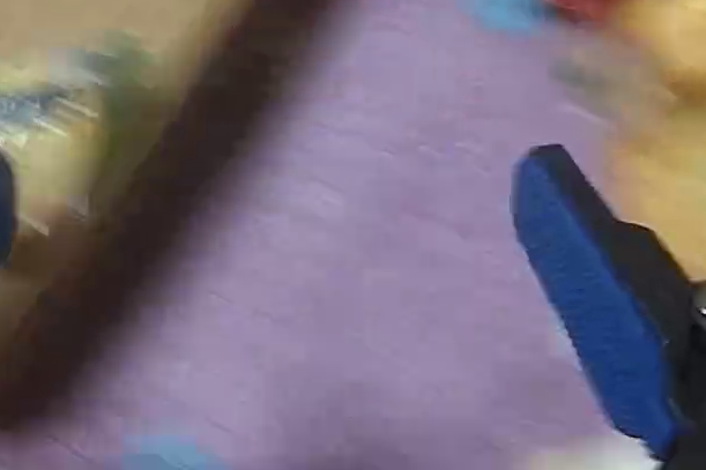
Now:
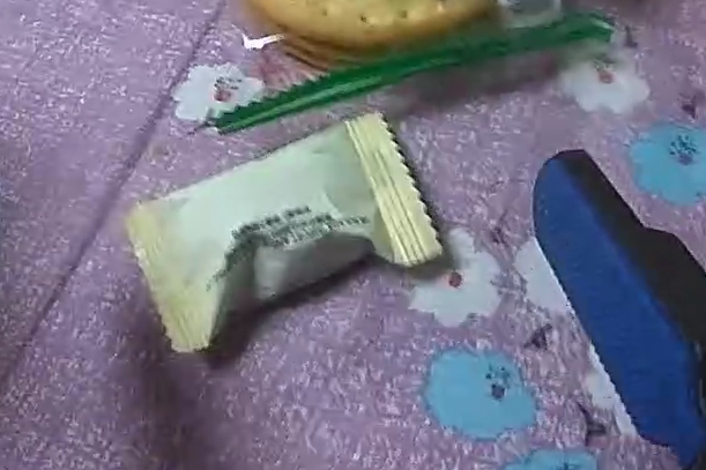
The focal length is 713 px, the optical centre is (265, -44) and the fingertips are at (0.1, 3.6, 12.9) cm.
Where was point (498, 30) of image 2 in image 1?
out of view
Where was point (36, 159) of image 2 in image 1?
[429, 410]
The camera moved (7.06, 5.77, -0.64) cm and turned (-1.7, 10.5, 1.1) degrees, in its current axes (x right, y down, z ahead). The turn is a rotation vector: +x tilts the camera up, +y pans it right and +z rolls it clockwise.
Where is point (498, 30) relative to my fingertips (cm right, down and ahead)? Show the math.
In image 1: out of view, so can't triangulate
Depth: about 14.6 cm
Right of the camera: about 5.0 cm
Down from the camera: about 1.6 cm
Offset = (right, down, depth) - fingertips = (5.0, 1.6, 14.6) - (0.1, 3.6, 12.9) = (4.9, -2.0, 1.7) cm
If I closed now, would that point be between the fingertips? no
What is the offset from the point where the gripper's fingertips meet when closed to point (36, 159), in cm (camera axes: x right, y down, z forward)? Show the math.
In image 1: (429, 410)
Lens distortion: too large to triangulate
Depth: about 16.1 cm
Right of the camera: about -5.5 cm
Down from the camera: about 4.9 cm
Offset = (right, down, depth) - fingertips = (-5.5, 4.9, 16.1) - (0.1, 3.6, 12.9) = (-5.6, 1.3, 3.2) cm
If I closed now, would that point be between the fingertips? no
